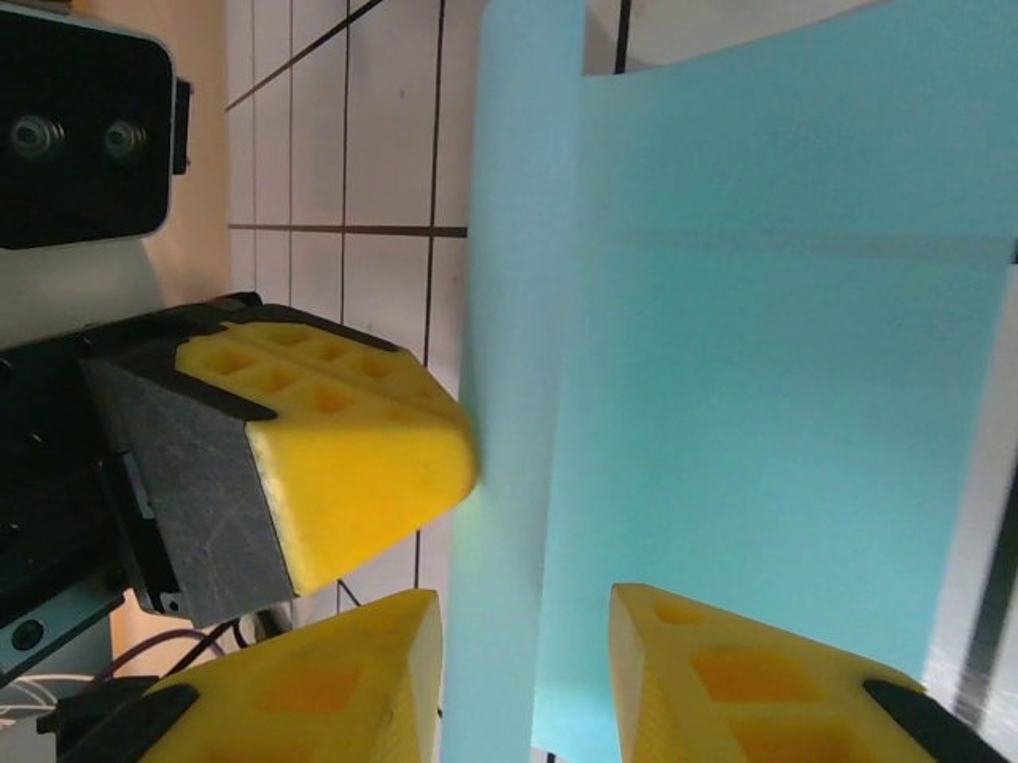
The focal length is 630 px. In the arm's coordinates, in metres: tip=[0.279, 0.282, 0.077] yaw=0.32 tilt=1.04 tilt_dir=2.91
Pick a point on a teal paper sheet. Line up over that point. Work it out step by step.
Teal paper sheet: pixel (734, 318)
Spot straight below the gripper: (782, 549)
Error right in the picture ≈ -0.009 m
Error up in the picture ≈ 0.049 m
Picture right, in the arm's axes = (cos(yaw), sin(yaw)) = (cos(0.32), sin(0.32)) = (0.949, 0.315)
Picture up, in the arm's axes = (-sin(yaw), cos(yaw)) = (-0.315, 0.949)
Move = error right × picture right + error up × picture up = -0.009 × (0.949, 0.315) + 0.049 × (-0.315, 0.949) = (-0.024, 0.044) m
Target = tip + move = (0.279, 0.282) + (-0.024, 0.044) = (0.255, 0.326) m
Distance to move = √((-0.024)² + 0.044²) = 0.050 m
Lined up to begin with (within 0.02 m)? 0.050 ≥ 0.02, so no
